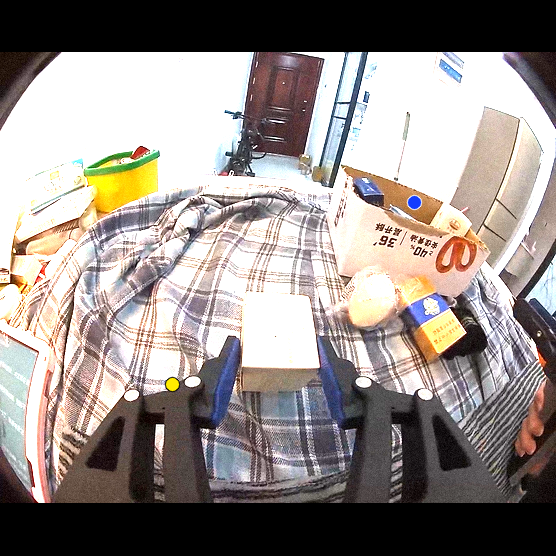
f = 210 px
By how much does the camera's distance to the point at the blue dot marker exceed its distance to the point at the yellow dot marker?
Roughly 0.143 m
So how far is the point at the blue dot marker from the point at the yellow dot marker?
Roughly 0.385 m
